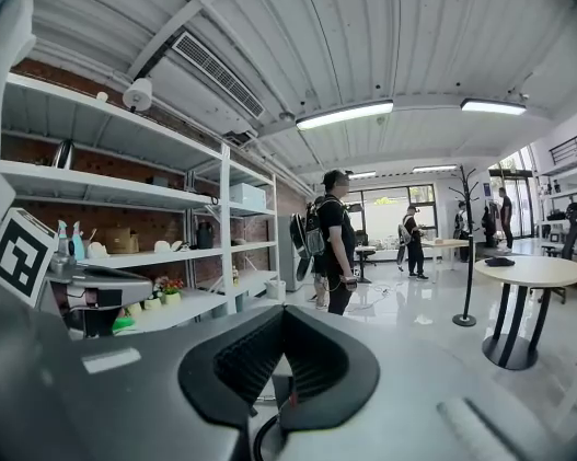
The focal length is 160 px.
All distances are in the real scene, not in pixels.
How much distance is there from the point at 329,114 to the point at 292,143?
55.42 inches

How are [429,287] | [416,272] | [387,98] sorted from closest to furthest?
[387,98], [429,287], [416,272]

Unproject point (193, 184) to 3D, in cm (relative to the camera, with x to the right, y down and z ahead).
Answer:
(-101.9, -49.4, 160.3)

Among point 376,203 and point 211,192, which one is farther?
point 376,203

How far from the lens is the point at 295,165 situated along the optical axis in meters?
3.918

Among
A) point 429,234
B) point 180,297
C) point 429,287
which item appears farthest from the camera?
point 429,234

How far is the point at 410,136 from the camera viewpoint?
2393mm

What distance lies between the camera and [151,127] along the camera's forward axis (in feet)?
2.411

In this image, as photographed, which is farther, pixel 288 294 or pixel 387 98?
pixel 288 294

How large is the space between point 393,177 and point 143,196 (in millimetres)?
5494

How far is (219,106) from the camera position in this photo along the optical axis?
141.1 centimetres

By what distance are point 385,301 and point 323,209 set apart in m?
1.822

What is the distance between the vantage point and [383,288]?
8.430ft

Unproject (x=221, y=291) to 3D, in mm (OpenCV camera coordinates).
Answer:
(-611, 561, 1406)

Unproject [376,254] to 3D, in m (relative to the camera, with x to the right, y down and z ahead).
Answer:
(2.721, 0.748, 4.776)

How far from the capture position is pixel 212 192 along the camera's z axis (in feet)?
6.248

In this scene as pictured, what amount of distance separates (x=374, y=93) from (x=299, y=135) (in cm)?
136.8

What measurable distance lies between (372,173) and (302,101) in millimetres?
2531

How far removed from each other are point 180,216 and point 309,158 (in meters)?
2.933

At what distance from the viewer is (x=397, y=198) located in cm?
431.1

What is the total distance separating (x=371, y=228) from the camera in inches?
184.81

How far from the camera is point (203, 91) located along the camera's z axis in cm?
117.2
